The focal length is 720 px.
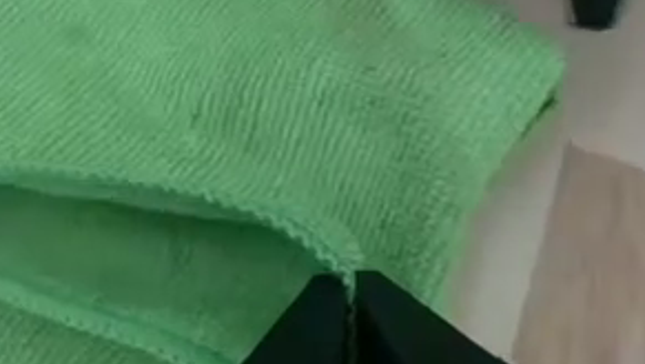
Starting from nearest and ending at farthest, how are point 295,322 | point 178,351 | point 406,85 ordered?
point 295,322 → point 178,351 → point 406,85

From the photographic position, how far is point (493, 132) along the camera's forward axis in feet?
0.490

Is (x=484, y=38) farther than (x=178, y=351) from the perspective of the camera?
Yes

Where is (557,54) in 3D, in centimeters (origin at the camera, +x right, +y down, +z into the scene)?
(5.0, -2.7, 15.6)

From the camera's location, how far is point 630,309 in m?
0.150

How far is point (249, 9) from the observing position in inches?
6.42

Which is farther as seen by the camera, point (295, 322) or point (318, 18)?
point (318, 18)

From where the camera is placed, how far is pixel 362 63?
0.157 meters

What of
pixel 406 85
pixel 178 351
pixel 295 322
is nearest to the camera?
pixel 295 322

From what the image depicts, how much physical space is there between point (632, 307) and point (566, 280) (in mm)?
14

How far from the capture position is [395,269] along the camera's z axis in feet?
0.459

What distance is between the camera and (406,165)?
0.147 metres

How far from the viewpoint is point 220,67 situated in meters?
0.157

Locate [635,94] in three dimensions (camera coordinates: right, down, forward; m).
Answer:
(0.071, -0.020, 0.167)

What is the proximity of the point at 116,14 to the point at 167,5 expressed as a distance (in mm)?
12

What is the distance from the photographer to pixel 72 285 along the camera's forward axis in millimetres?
140

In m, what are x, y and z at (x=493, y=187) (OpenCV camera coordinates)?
(0.036, 0.001, 0.158)

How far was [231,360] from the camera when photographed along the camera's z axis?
0.134 m

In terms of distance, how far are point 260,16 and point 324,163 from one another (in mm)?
39

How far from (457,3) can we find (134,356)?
0.102 metres

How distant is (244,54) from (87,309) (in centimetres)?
6.4

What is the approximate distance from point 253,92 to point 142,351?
0.192 ft
